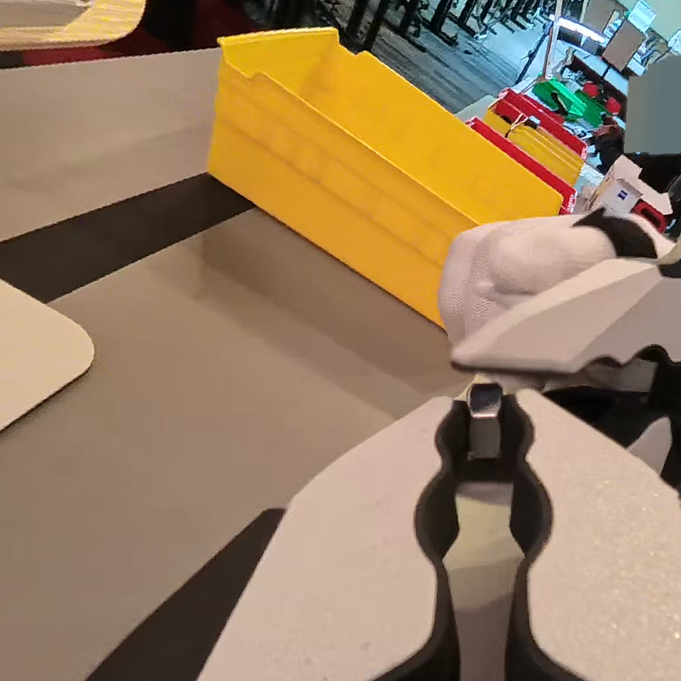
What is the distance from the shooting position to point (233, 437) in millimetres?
369

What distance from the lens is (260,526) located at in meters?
0.092

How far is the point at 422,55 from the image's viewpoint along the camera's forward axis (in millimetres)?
5125

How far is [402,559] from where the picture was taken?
80 mm

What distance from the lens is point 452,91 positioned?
4790mm

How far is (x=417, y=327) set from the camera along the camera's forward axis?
536mm

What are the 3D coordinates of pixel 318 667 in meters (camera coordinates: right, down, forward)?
(-0.002, 0.038, 0.066)

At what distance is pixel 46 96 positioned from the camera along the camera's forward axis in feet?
1.867

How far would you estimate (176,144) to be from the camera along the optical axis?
23.50 inches

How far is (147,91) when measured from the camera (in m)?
0.649

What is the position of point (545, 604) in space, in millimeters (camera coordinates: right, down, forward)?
(26, 33, 68)

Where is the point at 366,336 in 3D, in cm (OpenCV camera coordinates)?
(2.7, 0.1, 49.7)
